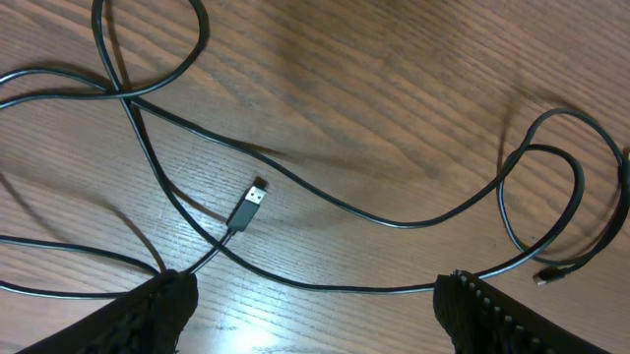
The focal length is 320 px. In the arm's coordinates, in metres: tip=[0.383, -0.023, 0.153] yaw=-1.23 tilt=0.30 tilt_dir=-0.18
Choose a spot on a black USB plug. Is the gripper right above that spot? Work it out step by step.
Black USB plug: pixel (248, 206)
Going straight down, the gripper lands at: (284, 180)
Gap right in the image ≈ -0.028 m
Gap up in the image ≈ -0.018 m
Image right, in the arm's axes = (cos(yaw), sin(yaw)) = (cos(-1.23), sin(-1.23)) = (0.334, -0.942)
Image up, in the arm's axes = (-sin(yaw), cos(yaw)) = (0.942, 0.334)
Move = gap right × image right + gap up × image up = -0.028 × (0.334, -0.942) + (-0.018) × (0.942, 0.334) = (-0.026, 0.020) m
Target = tip + move = (0.383, -0.023) + (-0.026, 0.020) = (0.357, -0.003) m
Distance to move = √((-0.026)² + 0.020²) = 0.033 m
Lined up (within 0.02 m)? 0.033 ≥ 0.02, so no
